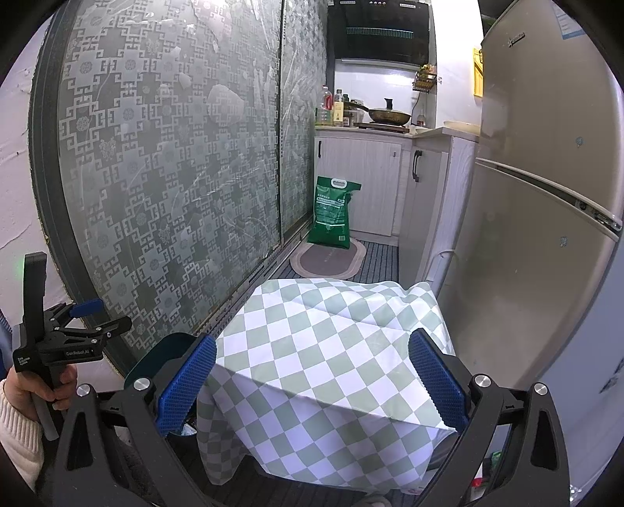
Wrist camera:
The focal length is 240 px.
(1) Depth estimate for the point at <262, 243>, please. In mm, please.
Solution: Maybe 1024 millimeters.
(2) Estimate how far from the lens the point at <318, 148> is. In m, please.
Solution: 1.355 meters.
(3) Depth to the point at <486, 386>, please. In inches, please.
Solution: 2.3 inches, roughly.
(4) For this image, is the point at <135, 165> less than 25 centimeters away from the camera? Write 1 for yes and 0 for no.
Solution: 0
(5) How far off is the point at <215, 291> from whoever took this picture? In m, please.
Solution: It's roughly 0.752 meters from the lens.
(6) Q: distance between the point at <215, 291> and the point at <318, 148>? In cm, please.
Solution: Around 106.4 centimeters, point to point.
